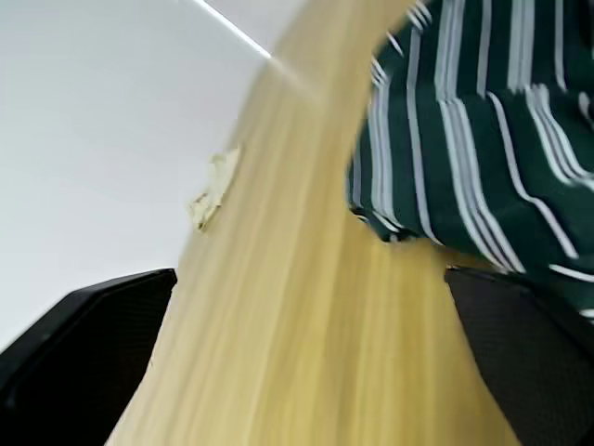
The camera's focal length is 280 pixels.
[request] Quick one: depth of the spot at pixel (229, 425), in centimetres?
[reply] I'd say 26.5 centimetres.
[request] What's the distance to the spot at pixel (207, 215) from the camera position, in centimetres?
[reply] The camera is 67.1 centimetres from the spot at pixel (207, 215).
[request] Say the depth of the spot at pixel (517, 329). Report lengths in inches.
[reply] It's roughly 2.6 inches from the lens.
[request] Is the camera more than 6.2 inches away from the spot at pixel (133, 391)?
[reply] no
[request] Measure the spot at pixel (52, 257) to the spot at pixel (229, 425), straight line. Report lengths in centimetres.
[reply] 58.6 centimetres or so.
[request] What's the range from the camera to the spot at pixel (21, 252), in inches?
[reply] Roughly 22.3 inches from the viewpoint.
